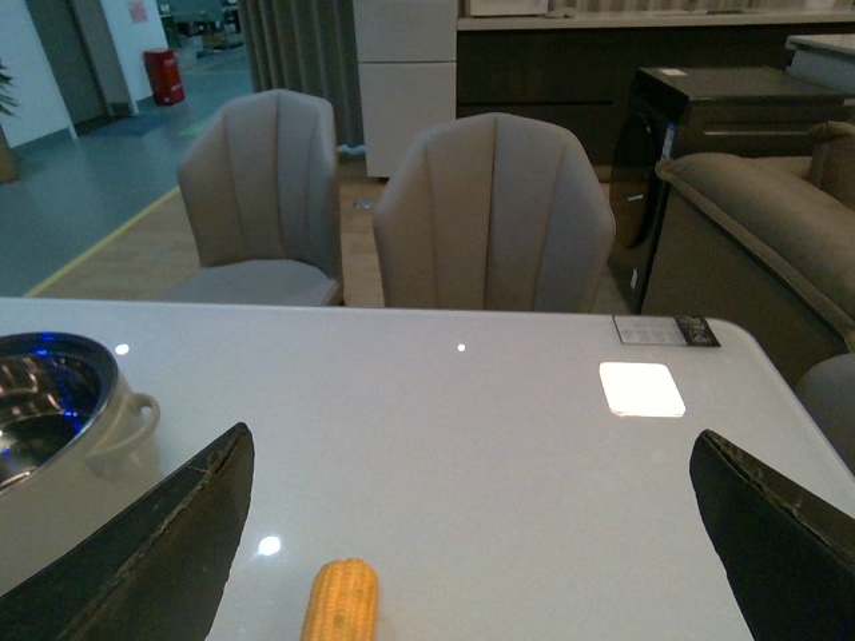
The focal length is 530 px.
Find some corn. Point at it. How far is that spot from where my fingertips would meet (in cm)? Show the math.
Where the fingertips would meet: at (469, 446), depth ~ 10.0 cm
Corn: at (342, 601), depth ~ 37.7 cm
Forward = object depth - fingertip depth = 37.7 - 10.0 = 27.7 cm
Right of the fingertips ~ -6.9 cm
Down from the fingertips ~ 17.4 cm
Distance = sqrt(forward**2 + right**2 + down**2) = sqrt(27.7**2 + (-6.9)**2 + 17.4**2) = 33.4 cm
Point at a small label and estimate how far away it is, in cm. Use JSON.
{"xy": [667, 331], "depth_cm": 77.6}
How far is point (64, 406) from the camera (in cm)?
51.3
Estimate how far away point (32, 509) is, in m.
0.366
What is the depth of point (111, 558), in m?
0.066
